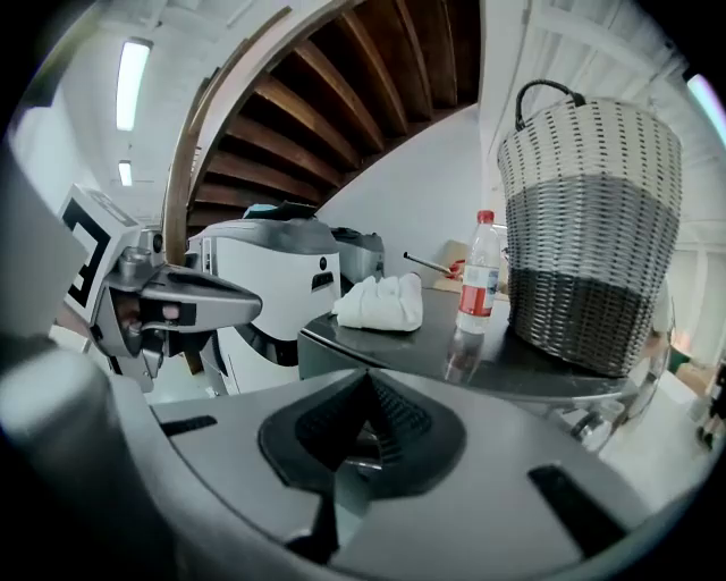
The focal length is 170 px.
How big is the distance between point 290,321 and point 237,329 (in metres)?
0.184

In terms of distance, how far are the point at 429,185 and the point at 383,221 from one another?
547 millimetres

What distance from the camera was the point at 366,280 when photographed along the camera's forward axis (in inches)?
19.08

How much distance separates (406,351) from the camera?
0.230m

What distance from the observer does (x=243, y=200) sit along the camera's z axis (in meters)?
1.152

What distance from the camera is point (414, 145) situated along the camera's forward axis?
131.2 cm

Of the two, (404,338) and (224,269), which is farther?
(224,269)

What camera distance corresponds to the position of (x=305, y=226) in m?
0.572

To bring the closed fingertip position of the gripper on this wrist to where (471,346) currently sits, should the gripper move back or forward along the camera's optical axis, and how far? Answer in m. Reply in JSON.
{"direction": "forward", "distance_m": 0.137}

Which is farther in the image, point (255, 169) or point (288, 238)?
point (255, 169)

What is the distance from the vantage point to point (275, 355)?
49.0 cm

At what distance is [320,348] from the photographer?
0.242 metres

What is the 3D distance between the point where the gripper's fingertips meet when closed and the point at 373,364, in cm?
11.0

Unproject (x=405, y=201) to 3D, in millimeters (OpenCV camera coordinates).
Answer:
(342, -784, 1491)

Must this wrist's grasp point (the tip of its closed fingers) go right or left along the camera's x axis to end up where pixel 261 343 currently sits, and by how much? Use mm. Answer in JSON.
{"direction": "left", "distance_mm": 339}

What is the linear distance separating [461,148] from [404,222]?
2.986 ft

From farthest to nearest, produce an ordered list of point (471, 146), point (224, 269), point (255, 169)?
point (471, 146)
point (255, 169)
point (224, 269)

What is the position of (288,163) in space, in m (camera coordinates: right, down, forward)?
(-0.634, -0.951, 1.101)

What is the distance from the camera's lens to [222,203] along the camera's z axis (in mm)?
1009

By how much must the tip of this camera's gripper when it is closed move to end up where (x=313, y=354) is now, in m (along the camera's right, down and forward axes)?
(-0.081, 0.059, 0.145)

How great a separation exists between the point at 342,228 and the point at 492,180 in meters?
2.824

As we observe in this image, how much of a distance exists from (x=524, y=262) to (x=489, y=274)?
0.095 m

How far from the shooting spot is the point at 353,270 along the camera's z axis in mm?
1184

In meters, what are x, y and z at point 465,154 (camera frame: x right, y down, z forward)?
(0.882, -1.188, 1.207)

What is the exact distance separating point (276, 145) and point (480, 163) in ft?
5.544

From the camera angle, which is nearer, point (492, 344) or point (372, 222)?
point (492, 344)

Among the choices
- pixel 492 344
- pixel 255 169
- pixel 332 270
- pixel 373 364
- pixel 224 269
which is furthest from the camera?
pixel 255 169
